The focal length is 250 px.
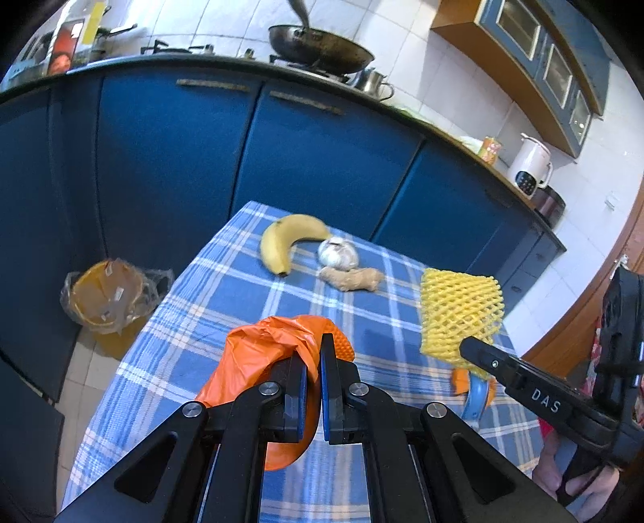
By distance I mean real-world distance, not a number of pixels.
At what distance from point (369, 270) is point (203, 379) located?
0.783 ft

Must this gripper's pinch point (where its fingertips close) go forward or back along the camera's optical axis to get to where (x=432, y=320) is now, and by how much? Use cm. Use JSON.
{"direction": "forward", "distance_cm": 5.5}

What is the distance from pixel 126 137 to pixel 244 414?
0.596m

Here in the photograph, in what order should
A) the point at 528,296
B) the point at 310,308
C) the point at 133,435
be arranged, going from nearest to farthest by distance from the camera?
the point at 133,435 → the point at 310,308 → the point at 528,296

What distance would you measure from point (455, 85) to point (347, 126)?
0.867m

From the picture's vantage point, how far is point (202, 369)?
176 mm

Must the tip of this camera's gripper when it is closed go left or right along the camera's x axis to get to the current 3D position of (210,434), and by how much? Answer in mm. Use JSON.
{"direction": "left", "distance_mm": 33}

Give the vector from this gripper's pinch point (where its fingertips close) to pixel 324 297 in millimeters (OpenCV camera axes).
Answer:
(9, -9, 161)

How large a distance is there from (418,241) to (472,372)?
0.592 m

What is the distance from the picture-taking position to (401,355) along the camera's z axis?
0.856 feet

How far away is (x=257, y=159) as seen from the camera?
1.556ft

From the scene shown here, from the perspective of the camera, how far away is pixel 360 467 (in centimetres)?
15.2

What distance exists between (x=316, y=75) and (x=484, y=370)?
1.745 ft

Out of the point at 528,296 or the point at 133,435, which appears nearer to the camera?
the point at 133,435

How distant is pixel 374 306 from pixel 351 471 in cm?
20.3

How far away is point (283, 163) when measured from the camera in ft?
1.612

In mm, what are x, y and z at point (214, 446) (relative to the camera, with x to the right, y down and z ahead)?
(-32, 55, 60)

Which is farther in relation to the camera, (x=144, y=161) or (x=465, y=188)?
(x=465, y=188)

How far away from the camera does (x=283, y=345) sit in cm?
10.3

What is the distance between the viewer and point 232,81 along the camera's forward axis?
349mm

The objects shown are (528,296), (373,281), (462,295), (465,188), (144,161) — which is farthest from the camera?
(528,296)

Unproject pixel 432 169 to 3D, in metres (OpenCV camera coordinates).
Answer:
(0.294, -0.267, 0.540)

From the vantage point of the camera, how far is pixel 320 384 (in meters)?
0.093

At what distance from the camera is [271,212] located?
0.405m

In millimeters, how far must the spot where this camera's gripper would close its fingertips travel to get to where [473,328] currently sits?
132

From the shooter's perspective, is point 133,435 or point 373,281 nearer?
point 133,435

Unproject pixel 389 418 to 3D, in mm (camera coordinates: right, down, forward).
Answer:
(22, 43, 63)
